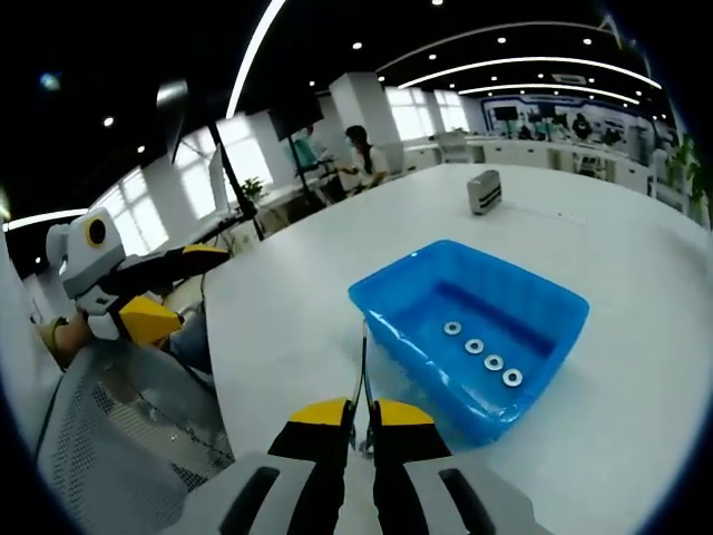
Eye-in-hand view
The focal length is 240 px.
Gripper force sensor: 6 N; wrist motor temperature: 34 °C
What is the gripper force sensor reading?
The gripper force sensor reads 6 N.
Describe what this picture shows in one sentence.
A gripper with black and yellow fingers points toward a blue tray of small ring-shaped pieces on a white table, with a second gripper to the left and an office in the background.
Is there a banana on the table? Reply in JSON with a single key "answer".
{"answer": "no"}
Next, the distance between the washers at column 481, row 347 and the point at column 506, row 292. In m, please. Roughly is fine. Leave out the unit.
0.05
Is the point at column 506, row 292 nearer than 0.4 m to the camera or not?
yes
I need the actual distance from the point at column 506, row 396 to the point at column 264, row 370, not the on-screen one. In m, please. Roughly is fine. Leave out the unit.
0.23
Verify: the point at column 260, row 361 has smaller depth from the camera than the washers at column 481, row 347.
no
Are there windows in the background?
Yes, there are bright windows in the background.
